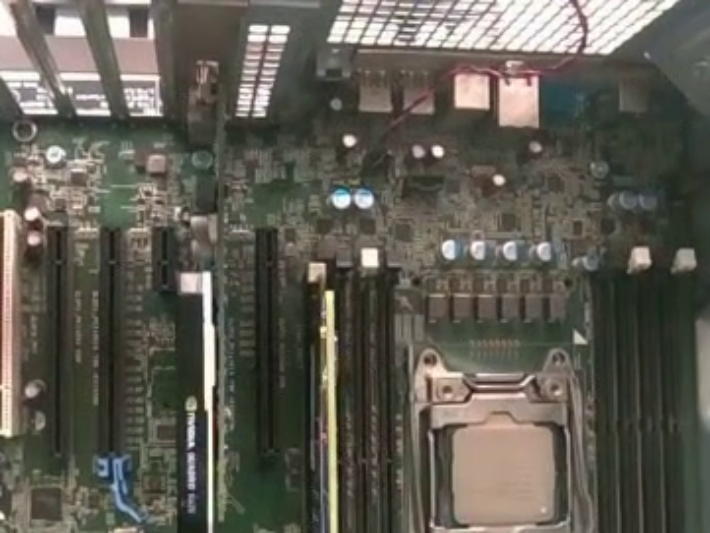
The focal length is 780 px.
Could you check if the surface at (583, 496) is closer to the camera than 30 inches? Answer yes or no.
Yes.
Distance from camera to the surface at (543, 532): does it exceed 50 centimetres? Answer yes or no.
No.
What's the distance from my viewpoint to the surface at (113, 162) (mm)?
About 311 millimetres.
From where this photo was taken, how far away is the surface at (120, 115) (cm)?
About 30.5 centimetres.
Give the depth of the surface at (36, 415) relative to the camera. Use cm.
About 29.0 centimetres.
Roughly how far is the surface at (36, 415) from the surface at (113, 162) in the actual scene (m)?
About 0.106 metres.
